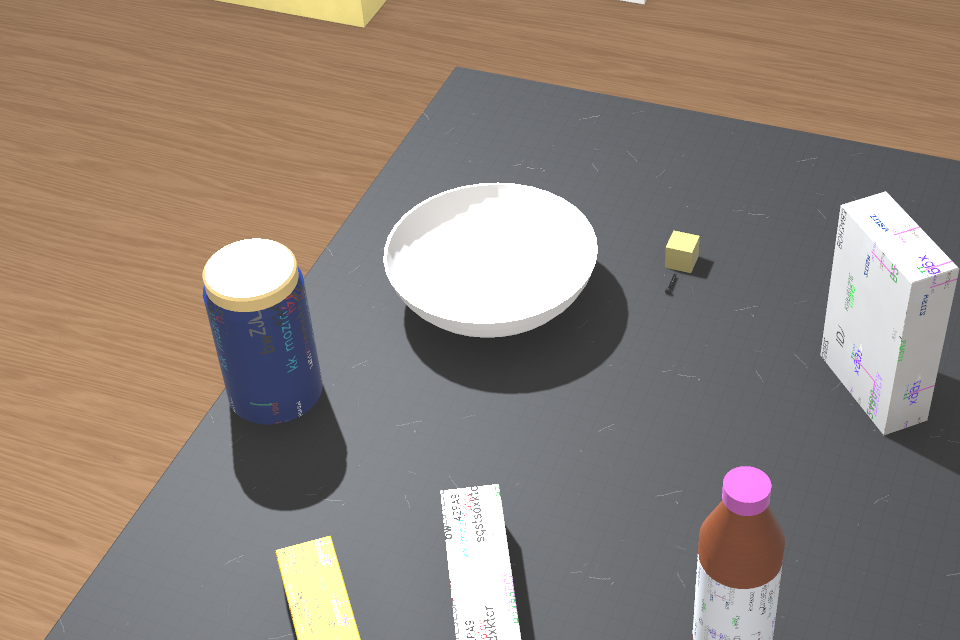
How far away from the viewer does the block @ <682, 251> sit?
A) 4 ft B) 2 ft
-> A
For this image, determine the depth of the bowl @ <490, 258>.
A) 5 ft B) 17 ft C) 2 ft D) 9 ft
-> A
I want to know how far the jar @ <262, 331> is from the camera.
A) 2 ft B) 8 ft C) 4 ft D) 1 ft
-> C
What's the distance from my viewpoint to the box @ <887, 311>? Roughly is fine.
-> 4 ft
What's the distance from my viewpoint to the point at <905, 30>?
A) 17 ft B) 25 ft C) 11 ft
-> C
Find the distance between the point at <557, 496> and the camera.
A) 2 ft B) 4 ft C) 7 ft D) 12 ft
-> B
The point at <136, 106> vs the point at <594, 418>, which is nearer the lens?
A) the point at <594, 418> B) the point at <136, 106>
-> A
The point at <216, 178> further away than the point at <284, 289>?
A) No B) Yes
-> B
